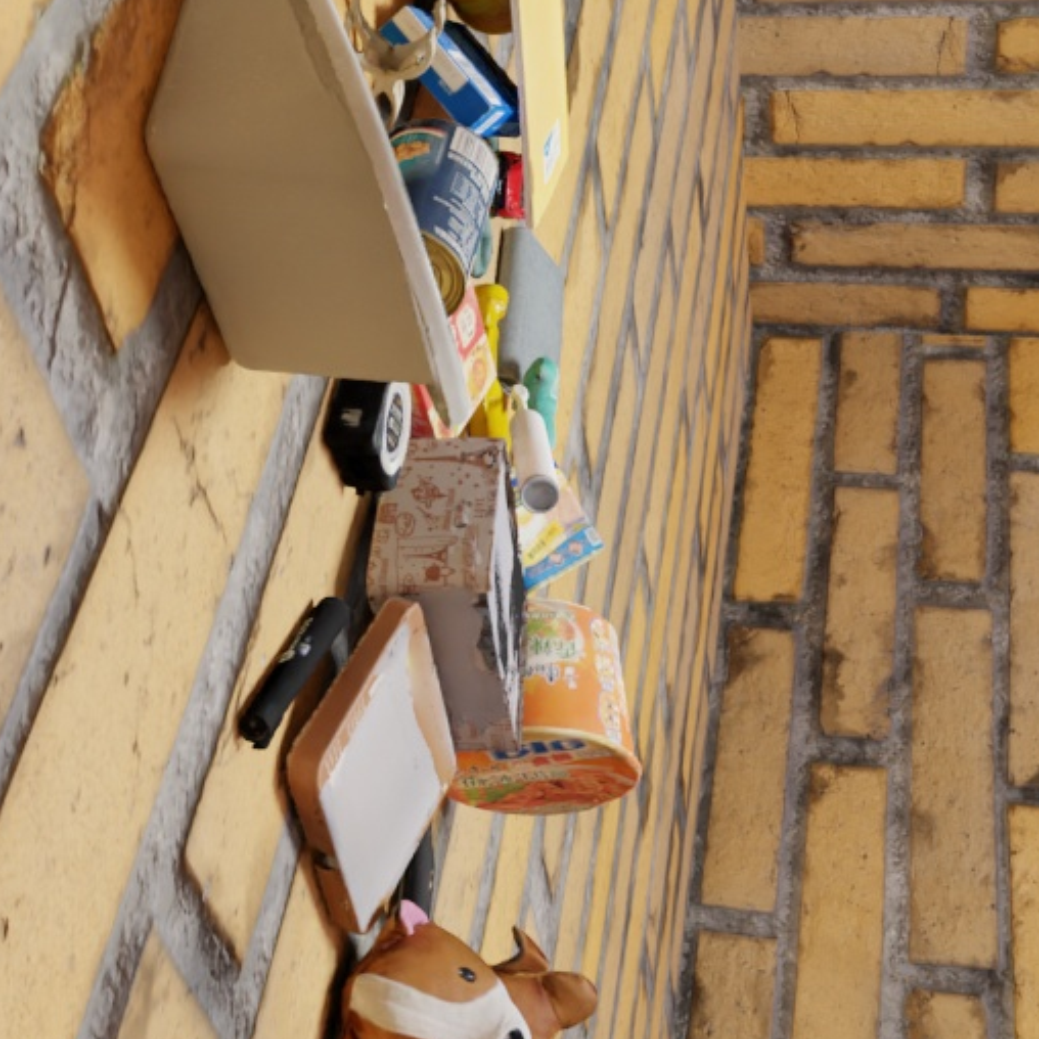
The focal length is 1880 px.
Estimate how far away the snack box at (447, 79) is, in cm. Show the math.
Edges: (402, 9), (515, 135)
Real span ≈ 10.8 cm
Apparent span = √((515 − 402)² + (135 − 9)²) = 169 px
Distance = focal length × real span / apparent span = 1880 × 10.8 / 169 = 120.1 cm
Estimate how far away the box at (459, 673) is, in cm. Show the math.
Edges: (507, 450), (337, 927)
Real span ≈ 30.5 cm
Apparent span = √((507 − 337)² + (927 − 450)²) = 506 px
Distance = focal length × real span / apparent span = 1880 × 30.5 / 506 = 113.3 cm
